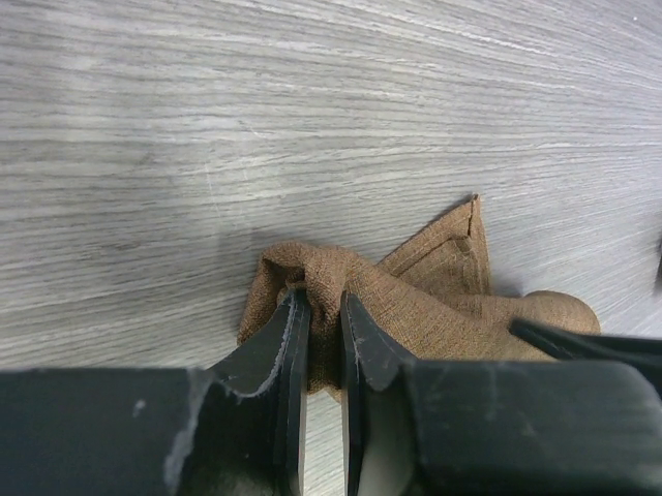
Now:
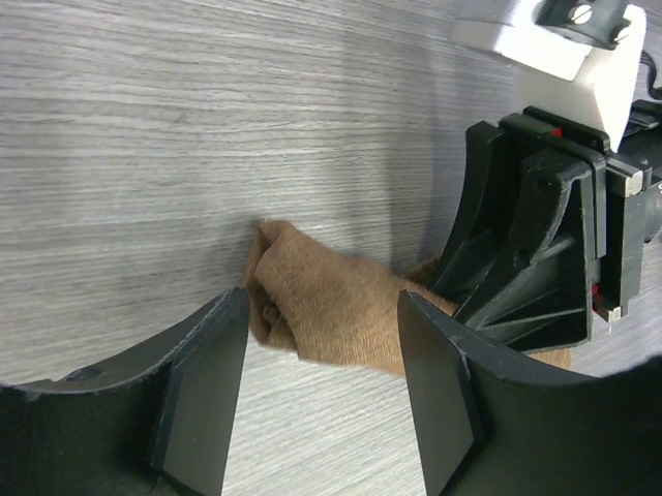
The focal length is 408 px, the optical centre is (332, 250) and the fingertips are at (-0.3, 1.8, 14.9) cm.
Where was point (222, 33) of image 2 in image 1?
[207, 35]
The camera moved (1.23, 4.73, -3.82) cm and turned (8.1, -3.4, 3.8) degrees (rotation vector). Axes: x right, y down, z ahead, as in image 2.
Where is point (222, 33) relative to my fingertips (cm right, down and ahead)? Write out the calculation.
Match in image 1: (207, 35)
Lens distortion: small
Without the rotation = (207, 35) rotated by (-8.1, 3.4, -3.8) degrees = (229, 114)
Disparity in y = 114 - 33 = 81 px
Pixels from centre = 114 - 250 = -136 px
Depth = (focal length * move down - pixels from centre * move ahead) / disparity = (408 * 4.73 - (-136) * (-3.82)) / 81 = (1929.84 - 519.52) / 81 = 1410.32 / 81 = 17.4 cm
Right of the camera = (x - centre x) * depth / focal length = (222 - 332) * 17.4 / 408 = -4.7 cm
Down from the camera = (y - centre y) * depth / focal length = (33 - 250) * 17.4 / 408 = -9.3 cm
Offset = (right, down, depth) - fingertips = (-4.7, -9.3, 17.4) - (-0.3, 1.8, 14.9) = (-4.4, -11.1, 2.5) cm
If I closed now, would that point be between the fingertips? no
